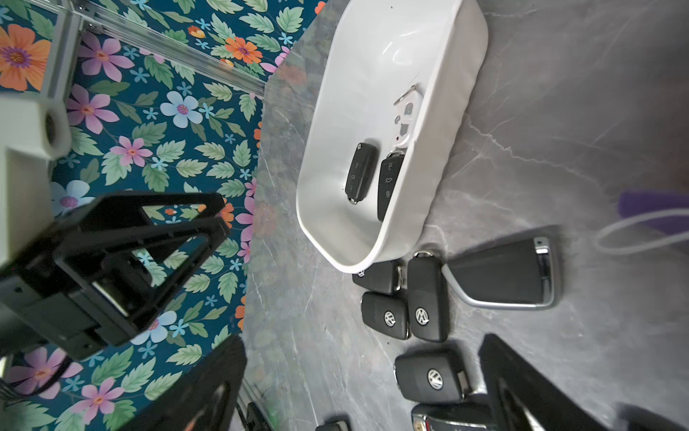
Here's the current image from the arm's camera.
Q: will need to grip the black car key near x=384, y=310, how wide is it
A rough figure will do. Spell it out.
A: thirty-three millimetres
Q: Could you estimate how far the black car key near x=384, y=310 is from the camera? A rough figure will do. Spell it out.
A: two hundred thirty millimetres
